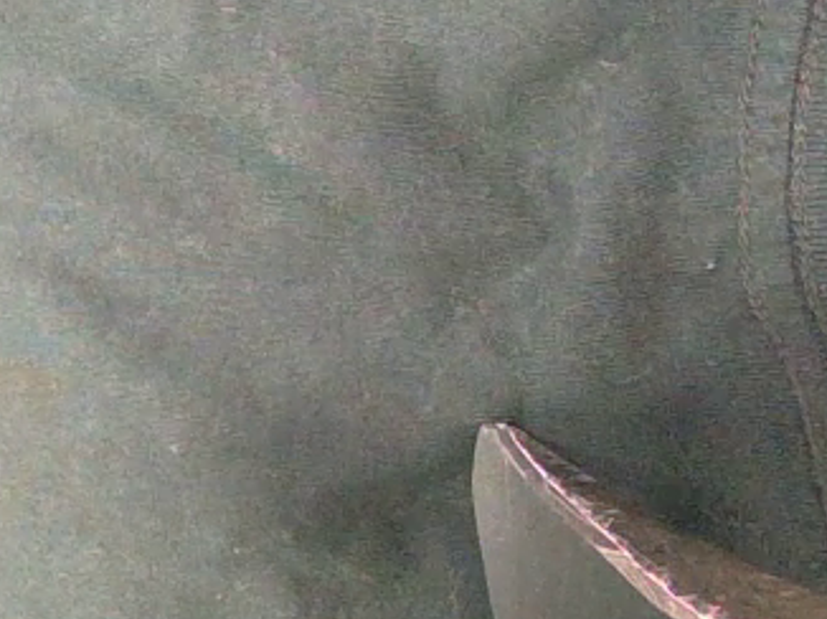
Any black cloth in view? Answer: yes
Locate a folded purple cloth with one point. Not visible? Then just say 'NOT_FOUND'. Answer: NOT_FOUND
